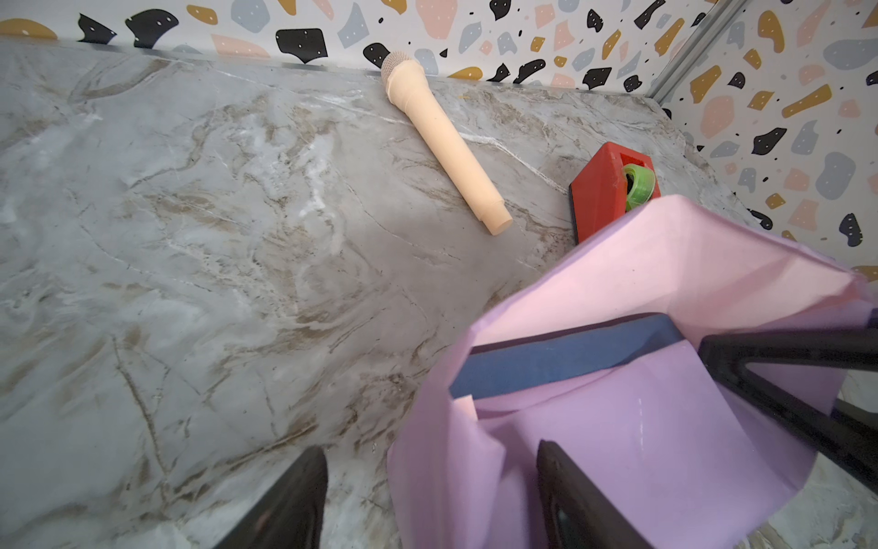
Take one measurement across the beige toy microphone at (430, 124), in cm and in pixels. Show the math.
Physical size: about 23.1 cm
Opposite edges: (388, 55), (498, 234)
Size in pixels = sqrt((498 - 388)^2 + (234 - 55)^2) = 210 px
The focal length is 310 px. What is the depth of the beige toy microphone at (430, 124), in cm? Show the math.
Depth = focal length * physical size / size in pixels = 310 * 23.1 / 210 = 34.1 cm
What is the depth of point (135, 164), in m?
0.254
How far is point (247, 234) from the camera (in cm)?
25.1
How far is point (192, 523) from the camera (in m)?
0.167
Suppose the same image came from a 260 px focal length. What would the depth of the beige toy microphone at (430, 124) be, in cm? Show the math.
Depth = focal length * physical size / size in pixels = 260 * 23.1 / 210 = 28.6 cm
